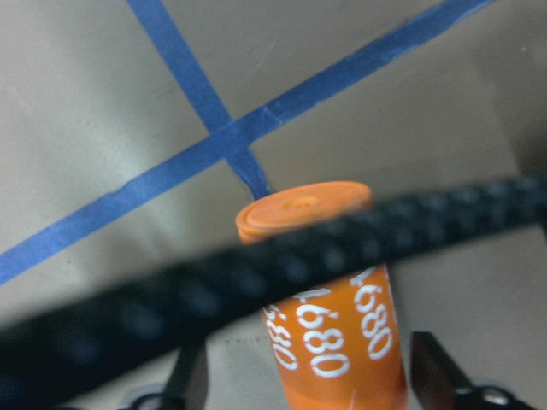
Query: Which is further into the scene, the spot at (67, 108) or the spot at (433, 178)?
Result: the spot at (433, 178)
Query: From where this photo was taken, how far away is the spot at (269, 24)? (Unit: centimetres)
Result: 14.2 cm
Query: If I'm looking through this camera, how far away is the spot at (189, 337)? (Unit: centimetres)
Result: 16.1 cm
Query: What's the camera's distance to the spot at (283, 98)? (Unit: centimetres)
Result: 14.8 cm
